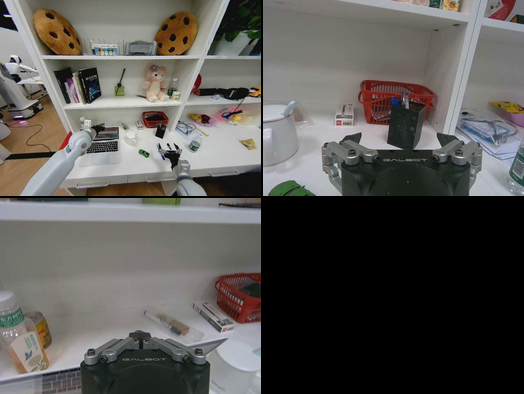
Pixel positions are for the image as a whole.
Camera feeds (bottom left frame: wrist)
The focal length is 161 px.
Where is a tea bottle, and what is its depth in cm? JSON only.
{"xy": [16, 339], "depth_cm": 29.6}
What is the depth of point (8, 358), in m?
0.40
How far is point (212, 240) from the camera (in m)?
0.53
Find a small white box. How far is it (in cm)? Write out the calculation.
Location: (213, 316)
Edge pixels: (197, 301), (229, 330)
Span in the image = sqrt((229 - 197)^2 + (330 - 301)^2) = 43 px
Actual span: about 14.6 cm
Depth = focal length * actual span / span in the image = 161 * 14.6 / 43 = 54.7 cm
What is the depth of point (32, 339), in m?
0.32
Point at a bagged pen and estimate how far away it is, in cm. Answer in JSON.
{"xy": [171, 325], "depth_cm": 50.7}
